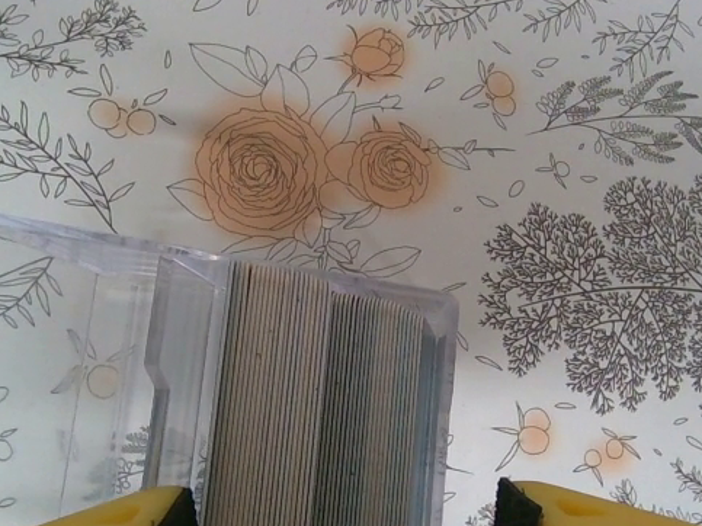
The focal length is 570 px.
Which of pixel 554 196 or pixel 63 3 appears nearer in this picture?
pixel 63 3

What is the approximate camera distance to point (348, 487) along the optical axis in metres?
0.09

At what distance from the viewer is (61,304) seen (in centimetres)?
15.5

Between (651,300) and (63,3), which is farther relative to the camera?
(651,300)

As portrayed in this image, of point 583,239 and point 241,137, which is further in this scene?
point 583,239

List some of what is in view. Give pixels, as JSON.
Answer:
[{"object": "clear box", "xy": [47, 368]}]

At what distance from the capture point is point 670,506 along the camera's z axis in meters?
0.19

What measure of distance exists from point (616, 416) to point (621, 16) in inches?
5.85

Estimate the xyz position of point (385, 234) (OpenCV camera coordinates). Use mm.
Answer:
(11, -9, 181)

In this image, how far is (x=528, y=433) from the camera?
0.593 ft

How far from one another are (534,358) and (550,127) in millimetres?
82

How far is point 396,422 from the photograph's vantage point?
3.89 inches

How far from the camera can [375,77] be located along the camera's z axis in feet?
0.62

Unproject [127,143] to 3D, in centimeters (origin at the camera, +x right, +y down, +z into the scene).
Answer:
(-6.6, -3.5, 16.7)

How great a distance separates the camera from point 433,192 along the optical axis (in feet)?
0.62

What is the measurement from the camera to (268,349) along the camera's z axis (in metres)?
0.09

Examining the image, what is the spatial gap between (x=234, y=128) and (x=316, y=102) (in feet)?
0.09

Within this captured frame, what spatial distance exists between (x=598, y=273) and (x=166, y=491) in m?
0.16
